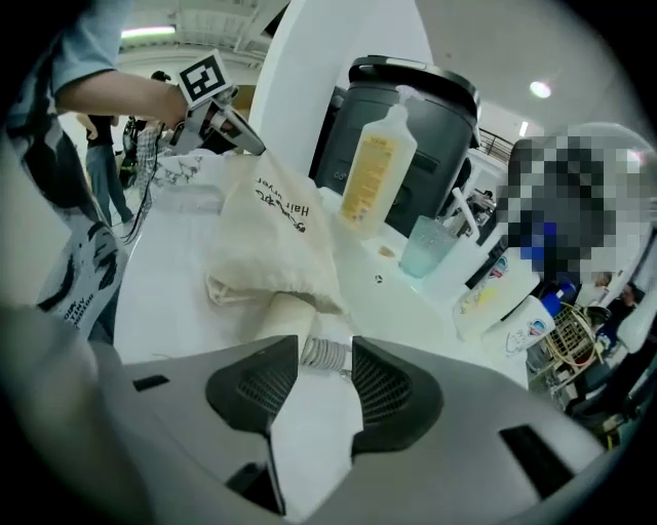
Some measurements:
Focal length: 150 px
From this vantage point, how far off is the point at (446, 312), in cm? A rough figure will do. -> About 22 cm.
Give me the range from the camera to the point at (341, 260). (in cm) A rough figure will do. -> About 33 cm.
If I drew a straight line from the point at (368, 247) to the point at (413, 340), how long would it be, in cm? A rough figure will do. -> About 20 cm.
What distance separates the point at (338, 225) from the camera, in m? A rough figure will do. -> About 0.35 m.
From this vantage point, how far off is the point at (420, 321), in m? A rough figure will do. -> About 0.24 m.
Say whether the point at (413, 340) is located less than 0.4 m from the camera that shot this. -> Yes.
